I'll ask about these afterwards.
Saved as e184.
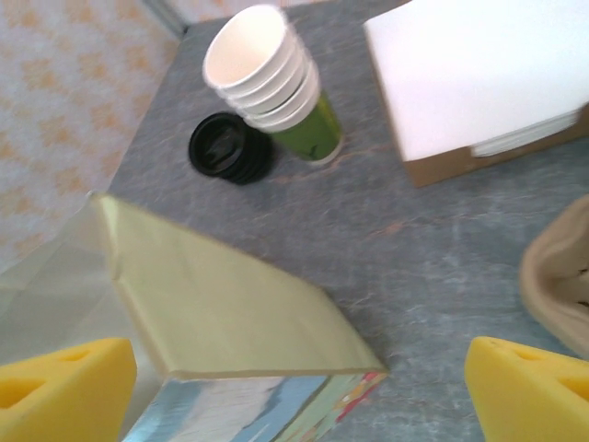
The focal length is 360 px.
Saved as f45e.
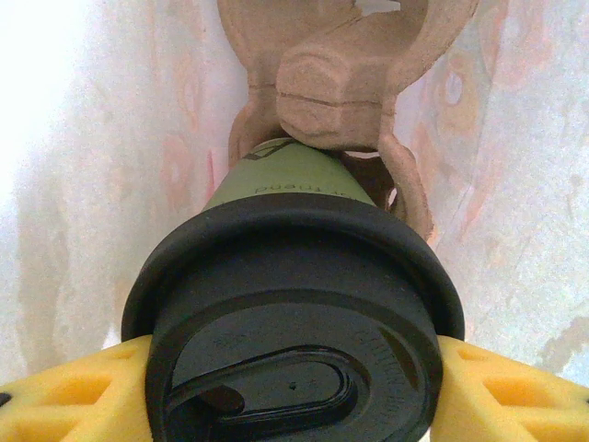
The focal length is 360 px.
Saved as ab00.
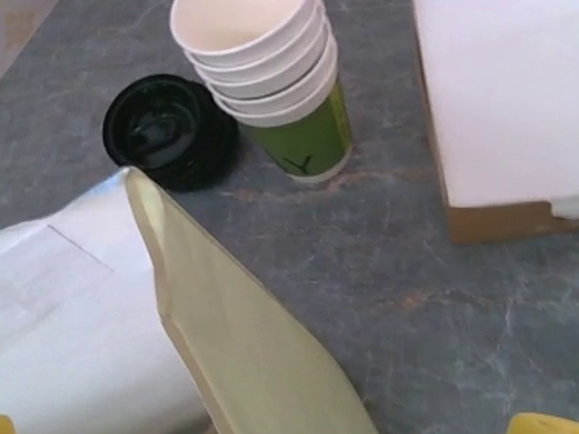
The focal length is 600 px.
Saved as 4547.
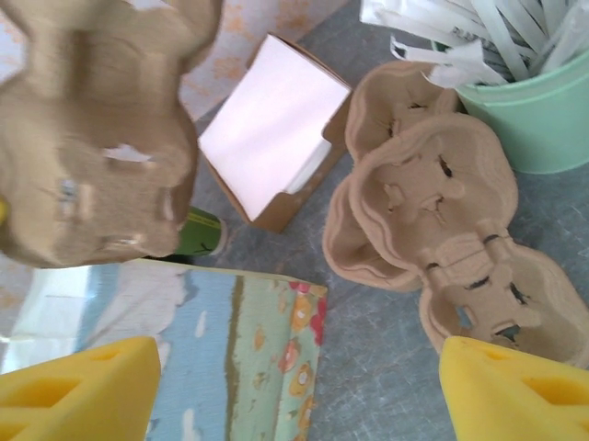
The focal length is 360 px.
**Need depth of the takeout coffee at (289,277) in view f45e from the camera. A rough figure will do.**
7 cm

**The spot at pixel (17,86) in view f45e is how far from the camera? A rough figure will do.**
18 cm

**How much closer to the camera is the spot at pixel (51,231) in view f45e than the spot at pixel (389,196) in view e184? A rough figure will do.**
17 cm

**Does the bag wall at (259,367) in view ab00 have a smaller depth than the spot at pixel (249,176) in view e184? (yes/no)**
yes

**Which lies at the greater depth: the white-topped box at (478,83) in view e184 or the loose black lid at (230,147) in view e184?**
the loose black lid

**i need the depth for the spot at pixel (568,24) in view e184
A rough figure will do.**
31 cm

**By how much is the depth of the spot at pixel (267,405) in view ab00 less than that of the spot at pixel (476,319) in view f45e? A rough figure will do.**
8 cm

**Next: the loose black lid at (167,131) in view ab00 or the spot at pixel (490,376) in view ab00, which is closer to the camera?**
the spot at pixel (490,376) in view ab00

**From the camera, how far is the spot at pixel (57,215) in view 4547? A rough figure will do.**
15 cm

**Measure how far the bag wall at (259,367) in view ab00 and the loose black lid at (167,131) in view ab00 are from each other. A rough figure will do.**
33 cm

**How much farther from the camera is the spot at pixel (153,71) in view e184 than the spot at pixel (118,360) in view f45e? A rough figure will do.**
70 cm

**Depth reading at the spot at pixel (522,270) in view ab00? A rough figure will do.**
40 cm

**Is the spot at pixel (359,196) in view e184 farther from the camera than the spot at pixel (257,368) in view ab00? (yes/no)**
yes

